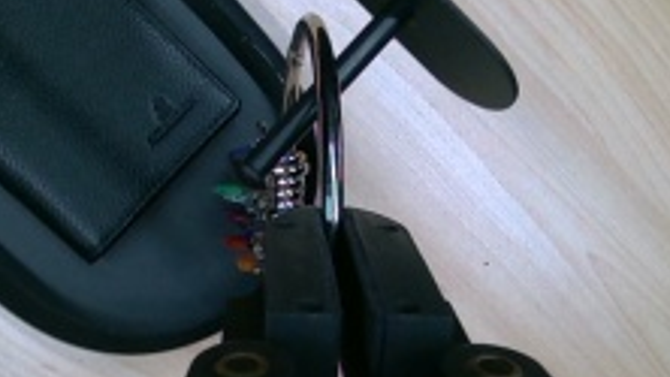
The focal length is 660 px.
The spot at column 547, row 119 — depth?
32.3 cm
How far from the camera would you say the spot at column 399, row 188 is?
31.0 cm
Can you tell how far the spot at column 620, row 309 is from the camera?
33.1 cm
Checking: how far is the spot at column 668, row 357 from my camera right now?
33.6 cm
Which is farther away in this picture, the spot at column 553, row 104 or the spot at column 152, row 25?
the spot at column 553, row 104
